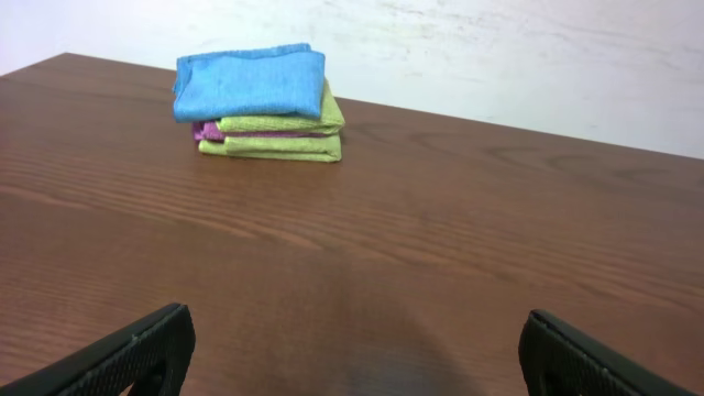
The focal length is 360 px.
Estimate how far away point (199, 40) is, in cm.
60.3
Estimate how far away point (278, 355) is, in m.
0.246
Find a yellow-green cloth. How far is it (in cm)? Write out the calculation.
Location: (304, 149)
Edge pixels: (201, 151), (340, 147)
Apparent span = √((340 − 201)² + (151 − 147)²) = 139 px
Real span ≈ 16.2 cm
Depth = focal length × real span / apparent span = 360 × 16.2 / 139 = 42.0 cm
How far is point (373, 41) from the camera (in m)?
0.580
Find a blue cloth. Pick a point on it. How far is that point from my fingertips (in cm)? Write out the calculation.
Where the fingertips would meet: at (350, 325), depth ≈ 9.5 cm
Blue cloth: at (257, 81), depth ≈ 40.7 cm
Ahead = object depth − fingertip depth = 40.7 − 9.5 = 31.2 cm
Right of the fingertips ≈ -10.9 cm
Down from the fingertips ≈ -16.7 cm
Total distance = √(ahead² + right² + down²) = √(31.2² + (-10.9)² + (-16.7)²) = 37.0 cm
